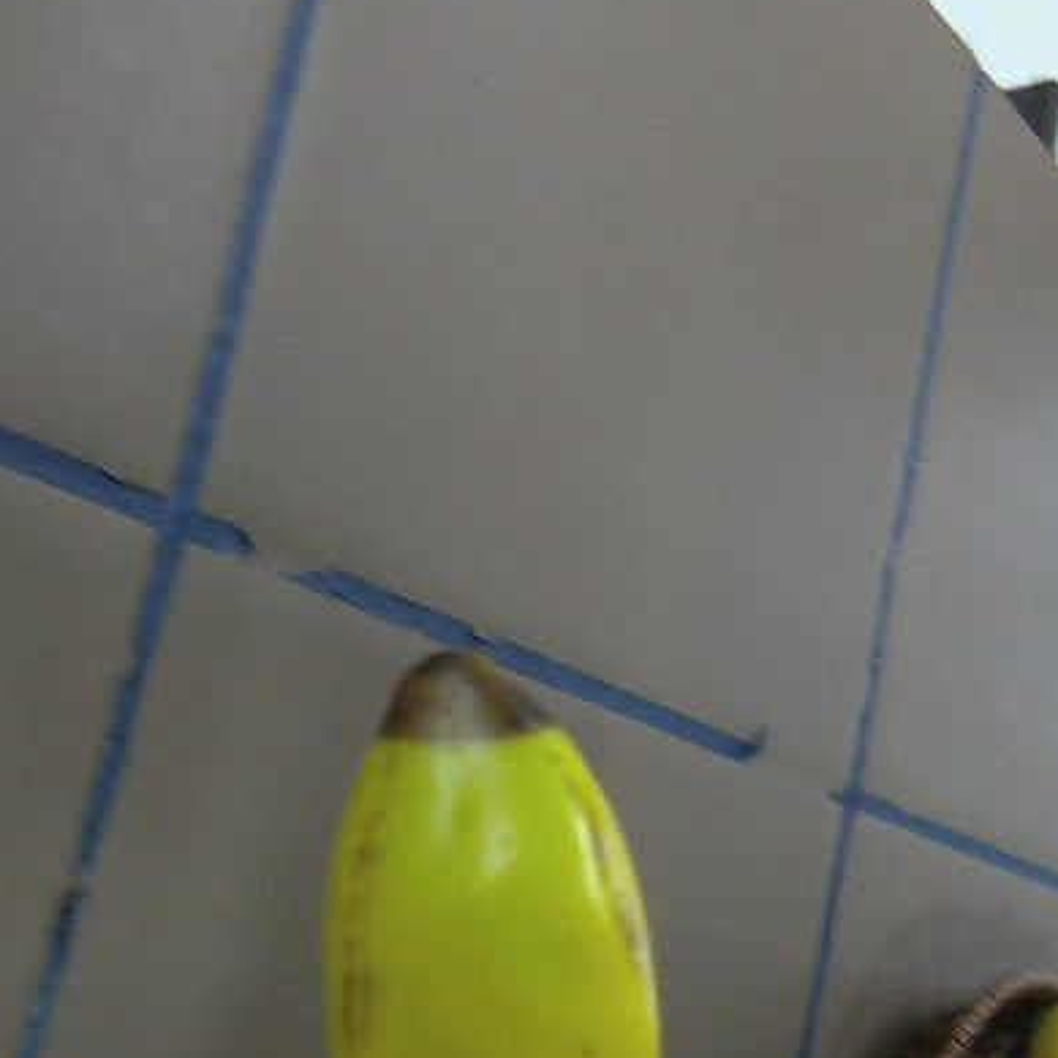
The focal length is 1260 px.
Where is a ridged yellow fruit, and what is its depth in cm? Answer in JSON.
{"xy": [490, 1004], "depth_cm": 14.3}
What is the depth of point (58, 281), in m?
0.350
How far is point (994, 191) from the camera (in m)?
0.668
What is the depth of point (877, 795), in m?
0.615
